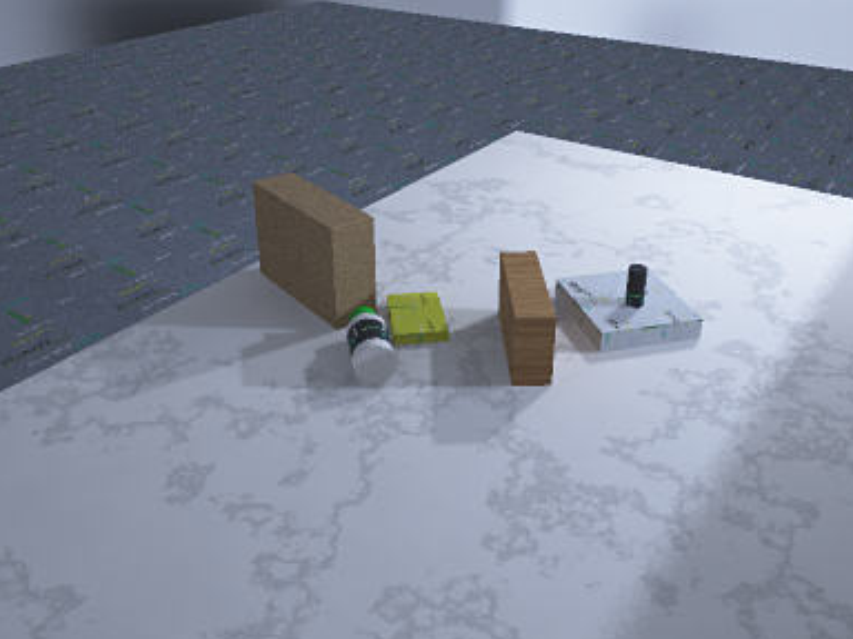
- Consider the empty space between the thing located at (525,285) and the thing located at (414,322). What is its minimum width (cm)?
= 6.0
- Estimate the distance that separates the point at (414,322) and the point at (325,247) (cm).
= 13.1
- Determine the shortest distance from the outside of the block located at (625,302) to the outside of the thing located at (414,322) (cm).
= 14.3
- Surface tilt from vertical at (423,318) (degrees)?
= 90
